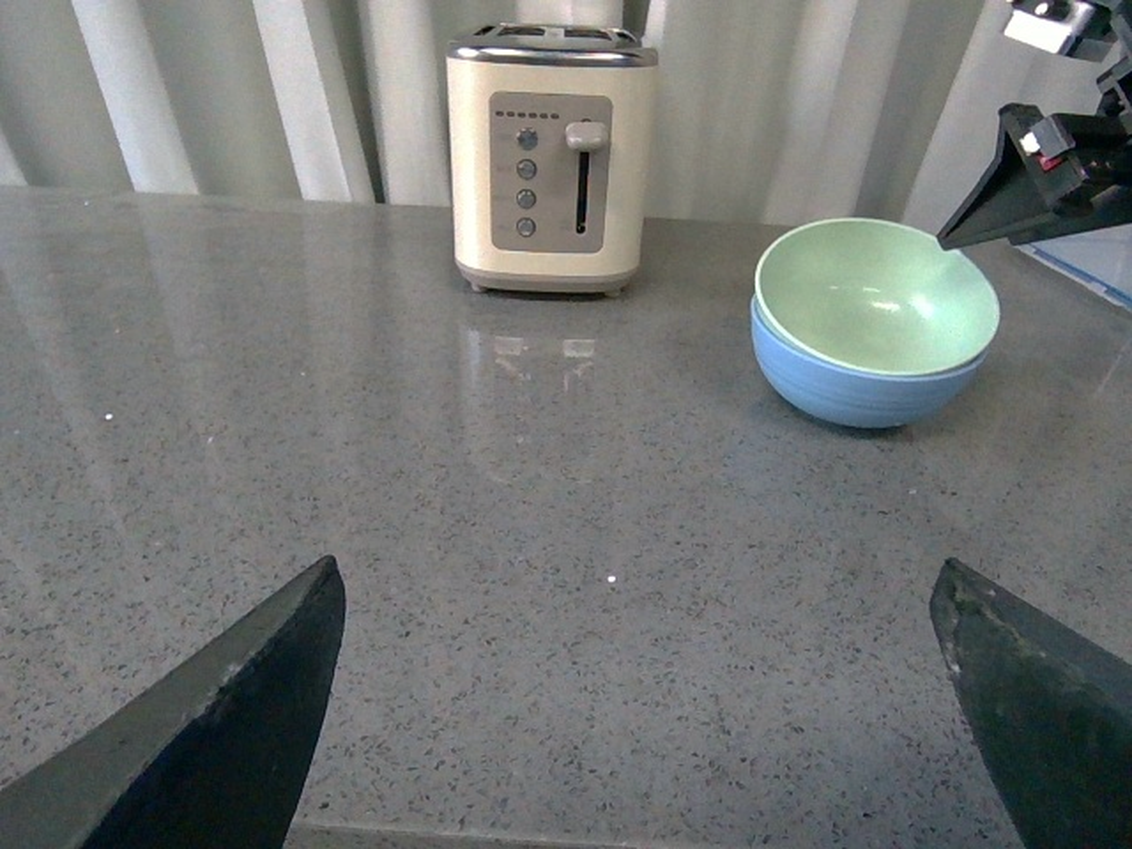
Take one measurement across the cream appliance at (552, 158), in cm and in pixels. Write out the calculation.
Physical span ≈ 14.4 cm
Endpoints: (451, 156), (647, 160)
Apparent span = √((647 − 451)² + (160 − 156)²) = 196 px
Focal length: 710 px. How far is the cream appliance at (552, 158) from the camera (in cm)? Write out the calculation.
Depth = focal length × physical span / apparent span = 710 × 14.4 / 196 = 52.2 cm
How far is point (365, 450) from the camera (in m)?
0.389
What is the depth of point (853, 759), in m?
0.240
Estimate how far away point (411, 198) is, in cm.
77.2
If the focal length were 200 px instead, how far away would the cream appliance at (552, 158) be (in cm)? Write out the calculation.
Depth = focal length × physical span / apparent span = 200 × 14.4 / 196 = 14.7 cm
